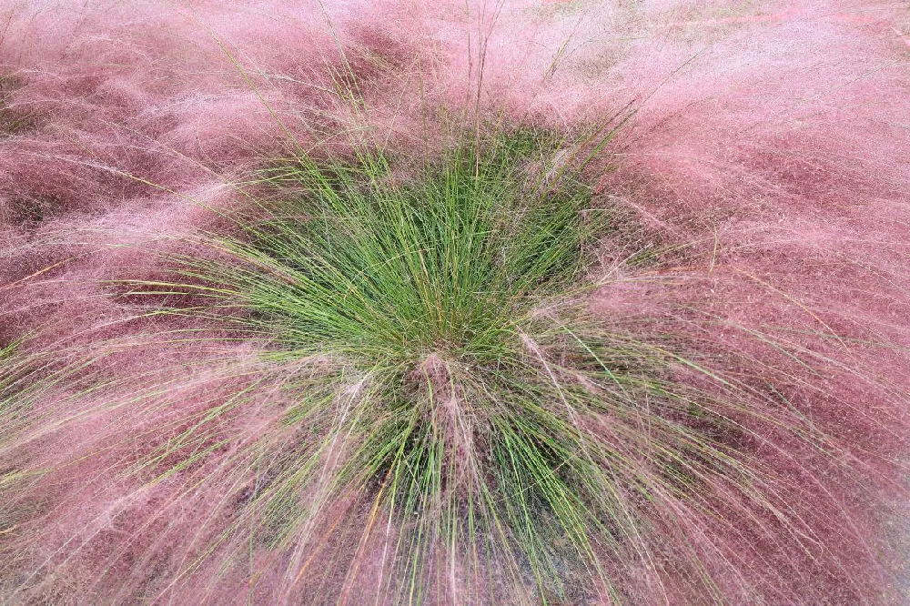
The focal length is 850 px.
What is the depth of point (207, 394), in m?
1.32
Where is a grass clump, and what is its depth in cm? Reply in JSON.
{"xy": [455, 377], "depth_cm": 129.7}
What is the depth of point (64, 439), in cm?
126.0
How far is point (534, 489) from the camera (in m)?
1.32
